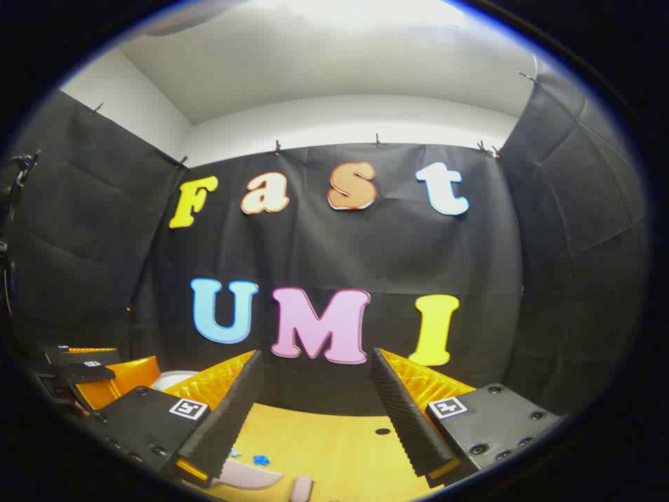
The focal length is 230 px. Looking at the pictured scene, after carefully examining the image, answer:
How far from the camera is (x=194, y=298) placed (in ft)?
4.084

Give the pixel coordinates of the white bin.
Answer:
[171, 380]

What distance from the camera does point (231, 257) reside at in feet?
4.290

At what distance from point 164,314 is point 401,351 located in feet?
5.288

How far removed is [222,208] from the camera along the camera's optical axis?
1439mm

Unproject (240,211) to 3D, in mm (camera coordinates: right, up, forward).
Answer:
(-644, 312, 1414)

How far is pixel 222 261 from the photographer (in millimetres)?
1294

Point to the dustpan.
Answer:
(248,475)

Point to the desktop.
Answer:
(329, 446)

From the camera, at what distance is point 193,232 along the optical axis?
1403 millimetres

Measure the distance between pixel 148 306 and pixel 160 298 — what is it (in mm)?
149

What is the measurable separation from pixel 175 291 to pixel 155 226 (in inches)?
25.92

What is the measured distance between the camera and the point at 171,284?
4.229ft

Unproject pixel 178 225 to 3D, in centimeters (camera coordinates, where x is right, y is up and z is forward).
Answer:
(-121.1, 23.8, 142.8)

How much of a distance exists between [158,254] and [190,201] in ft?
1.862

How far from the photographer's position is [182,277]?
1.301 meters

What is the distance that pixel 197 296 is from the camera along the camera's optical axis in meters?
1.249
